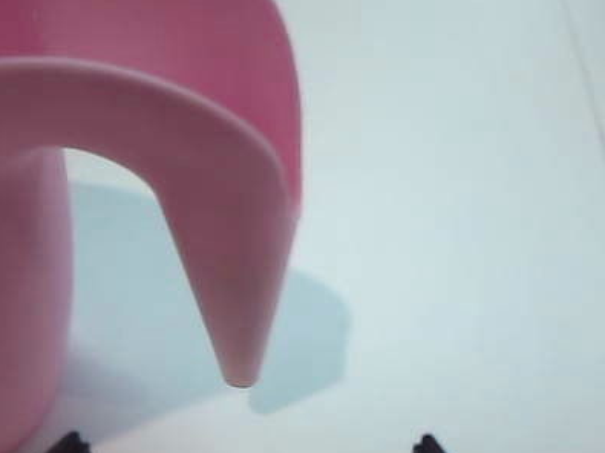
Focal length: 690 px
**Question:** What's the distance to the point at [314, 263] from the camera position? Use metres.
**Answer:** I'd estimate 0.329 m.

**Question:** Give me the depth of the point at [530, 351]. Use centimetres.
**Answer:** Its depth is about 30.7 cm.

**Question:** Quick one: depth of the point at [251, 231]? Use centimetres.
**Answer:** It's roughly 15.0 cm from the lens.

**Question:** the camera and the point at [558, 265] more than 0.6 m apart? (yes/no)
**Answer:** no

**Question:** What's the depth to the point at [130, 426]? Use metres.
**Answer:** It's roughly 0.282 m from the lens.

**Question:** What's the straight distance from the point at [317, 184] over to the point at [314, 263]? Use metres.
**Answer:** Estimated: 0.048 m.

